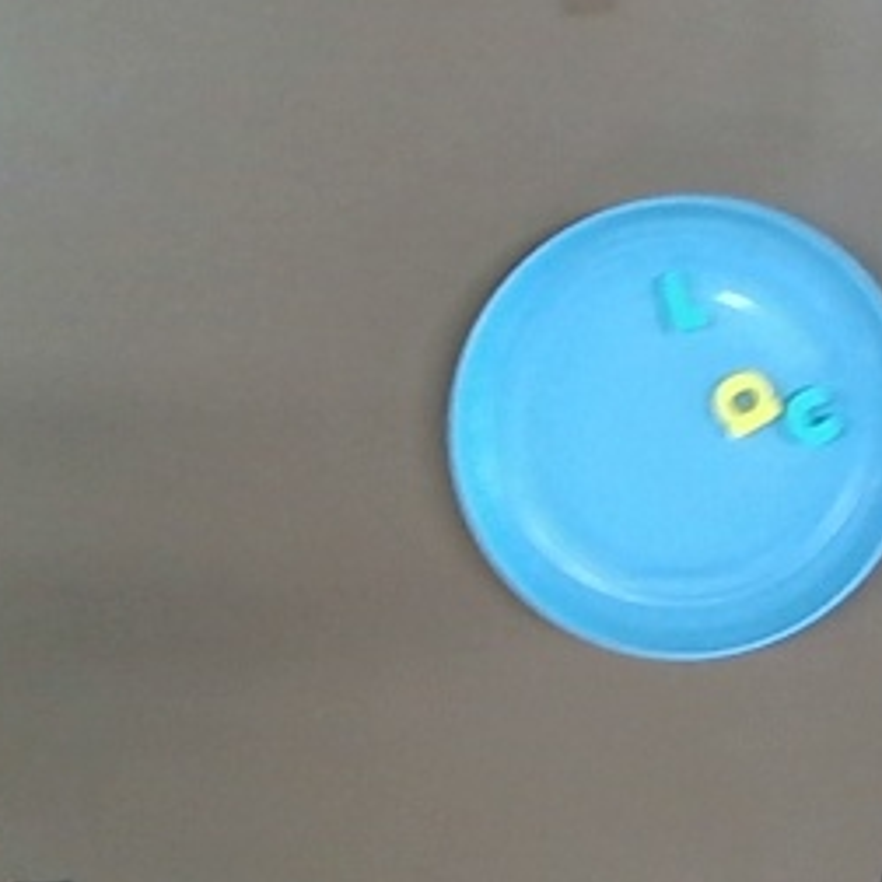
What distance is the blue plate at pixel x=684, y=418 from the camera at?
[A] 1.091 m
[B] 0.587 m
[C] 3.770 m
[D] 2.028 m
[B]
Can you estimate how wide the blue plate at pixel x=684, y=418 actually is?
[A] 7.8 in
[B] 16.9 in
[A]
